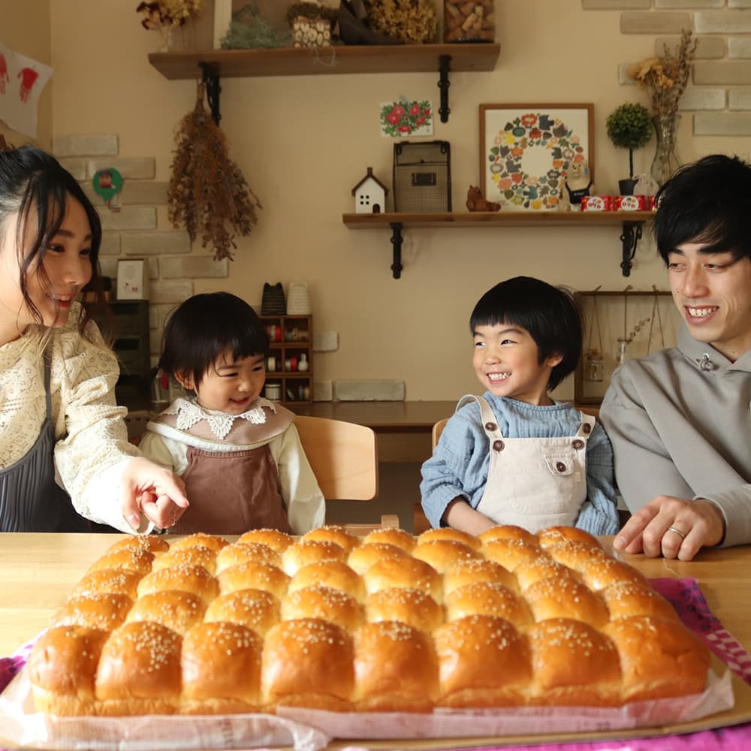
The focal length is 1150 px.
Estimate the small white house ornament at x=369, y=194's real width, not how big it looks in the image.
8.1cm.

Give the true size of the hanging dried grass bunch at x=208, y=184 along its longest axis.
40.5cm.

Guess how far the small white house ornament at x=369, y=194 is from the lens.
268.4cm.

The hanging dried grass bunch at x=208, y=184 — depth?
261.2cm.

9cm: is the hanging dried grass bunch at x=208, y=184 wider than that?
Yes.

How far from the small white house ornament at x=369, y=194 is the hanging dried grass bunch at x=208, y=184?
37.3cm.

